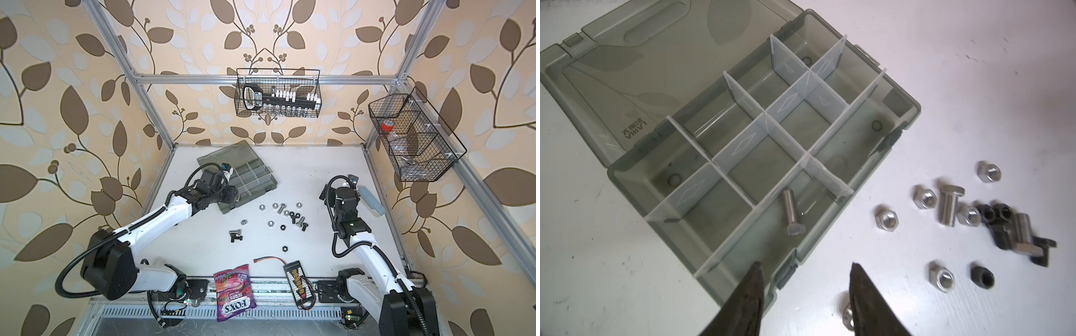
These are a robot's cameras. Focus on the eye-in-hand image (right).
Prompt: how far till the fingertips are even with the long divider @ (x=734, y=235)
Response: 6.5 centimeters

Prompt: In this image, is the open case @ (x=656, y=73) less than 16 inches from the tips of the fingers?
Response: yep

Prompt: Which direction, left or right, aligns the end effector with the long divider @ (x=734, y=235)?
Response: left

